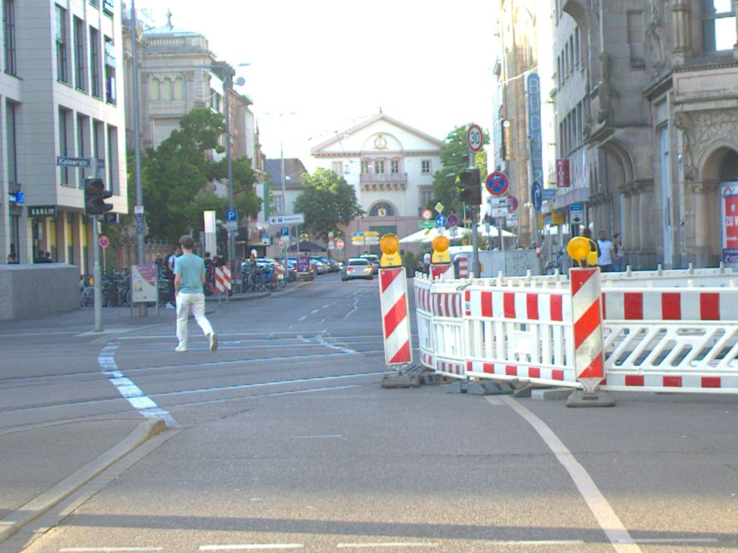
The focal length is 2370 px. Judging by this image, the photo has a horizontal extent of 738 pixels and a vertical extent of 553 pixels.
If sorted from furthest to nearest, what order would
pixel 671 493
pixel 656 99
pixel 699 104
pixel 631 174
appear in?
pixel 631 174 > pixel 656 99 > pixel 699 104 > pixel 671 493

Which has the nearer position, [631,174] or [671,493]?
[671,493]

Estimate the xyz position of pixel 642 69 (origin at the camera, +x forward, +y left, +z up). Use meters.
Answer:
(62.45, -7.20, 5.43)

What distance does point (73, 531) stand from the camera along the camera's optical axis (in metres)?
12.8

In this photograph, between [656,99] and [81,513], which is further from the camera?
[656,99]

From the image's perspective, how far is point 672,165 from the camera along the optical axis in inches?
2458

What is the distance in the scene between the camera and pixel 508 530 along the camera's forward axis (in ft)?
40.5

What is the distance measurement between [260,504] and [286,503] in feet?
0.72

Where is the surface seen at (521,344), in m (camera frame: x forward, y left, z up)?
(23.27, -1.50, -0.66)

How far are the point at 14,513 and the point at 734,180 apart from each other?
4041 centimetres

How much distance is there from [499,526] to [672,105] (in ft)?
166

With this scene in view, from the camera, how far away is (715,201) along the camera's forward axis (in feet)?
172

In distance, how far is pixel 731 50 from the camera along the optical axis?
52107mm

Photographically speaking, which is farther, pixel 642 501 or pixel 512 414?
pixel 512 414

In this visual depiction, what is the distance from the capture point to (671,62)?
62389 mm

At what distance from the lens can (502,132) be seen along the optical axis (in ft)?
159

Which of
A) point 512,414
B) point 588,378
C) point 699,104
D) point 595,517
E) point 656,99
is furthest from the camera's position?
point 656,99

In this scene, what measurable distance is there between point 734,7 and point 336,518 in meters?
41.0

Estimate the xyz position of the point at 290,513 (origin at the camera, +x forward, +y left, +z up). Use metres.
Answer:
(13.24, 0.44, -1.31)

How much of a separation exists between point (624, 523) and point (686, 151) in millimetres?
49983

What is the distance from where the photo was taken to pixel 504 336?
23.5 metres

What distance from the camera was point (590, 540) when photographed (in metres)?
12.0

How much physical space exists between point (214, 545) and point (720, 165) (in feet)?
135
